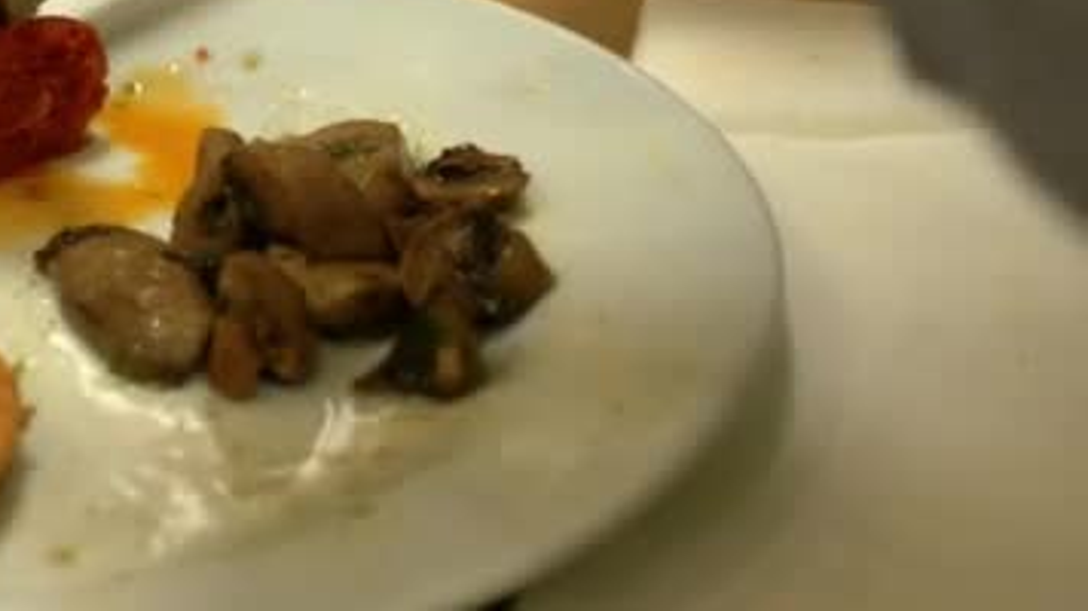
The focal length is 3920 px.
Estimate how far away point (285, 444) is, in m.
0.624
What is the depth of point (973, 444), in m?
0.625
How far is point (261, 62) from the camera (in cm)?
73.5
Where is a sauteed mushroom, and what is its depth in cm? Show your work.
Location: (129, 300)
Edges: (59, 233), (197, 362)
Size in pixels = √((197 - 59)² + (362 - 233)²) = 189 px
Physical size ≈ 3.1 cm
Distance from the camera = focal length · physical size / size in pixels = 3920 · 3.1 / 189 = 64.3 cm
